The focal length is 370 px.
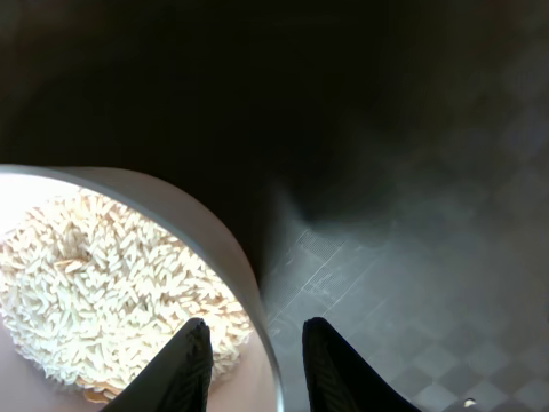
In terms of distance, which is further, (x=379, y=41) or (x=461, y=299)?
(x=461, y=299)

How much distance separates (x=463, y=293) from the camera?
0.127 meters

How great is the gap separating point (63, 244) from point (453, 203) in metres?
0.125

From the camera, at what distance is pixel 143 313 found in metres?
0.120

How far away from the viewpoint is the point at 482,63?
10.5 cm

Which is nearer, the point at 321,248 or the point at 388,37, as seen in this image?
the point at 388,37

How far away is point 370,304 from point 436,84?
7.4 centimetres

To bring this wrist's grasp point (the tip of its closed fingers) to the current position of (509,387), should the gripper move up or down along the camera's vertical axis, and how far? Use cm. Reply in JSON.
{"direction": "down", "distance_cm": 3.1}

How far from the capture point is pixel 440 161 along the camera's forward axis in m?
0.114

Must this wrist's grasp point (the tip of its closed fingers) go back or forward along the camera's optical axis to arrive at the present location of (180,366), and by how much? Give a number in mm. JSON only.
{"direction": "back", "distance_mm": 25}

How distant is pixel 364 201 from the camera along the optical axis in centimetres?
12.0

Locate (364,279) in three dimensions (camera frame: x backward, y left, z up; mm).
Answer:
(-129, -30, -25)

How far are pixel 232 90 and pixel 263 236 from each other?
0.048 meters

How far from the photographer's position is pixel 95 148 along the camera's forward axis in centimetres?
12.1

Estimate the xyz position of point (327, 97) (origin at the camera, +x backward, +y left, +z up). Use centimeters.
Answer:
(-11.1, -1.5, 3.2)

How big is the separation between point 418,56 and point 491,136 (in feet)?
0.104

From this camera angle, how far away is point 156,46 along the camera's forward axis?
110 millimetres

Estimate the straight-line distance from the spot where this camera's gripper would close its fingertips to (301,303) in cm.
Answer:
4.2

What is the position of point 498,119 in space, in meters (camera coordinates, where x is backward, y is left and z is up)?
(-0.109, -0.064, 0.025)

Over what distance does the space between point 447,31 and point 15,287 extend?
15.7 centimetres

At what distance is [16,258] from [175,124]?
71 millimetres

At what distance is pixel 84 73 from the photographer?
113 mm

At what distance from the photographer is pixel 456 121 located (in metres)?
0.110

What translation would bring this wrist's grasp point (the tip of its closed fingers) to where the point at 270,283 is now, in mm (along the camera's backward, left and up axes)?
(-37, -5, 7)
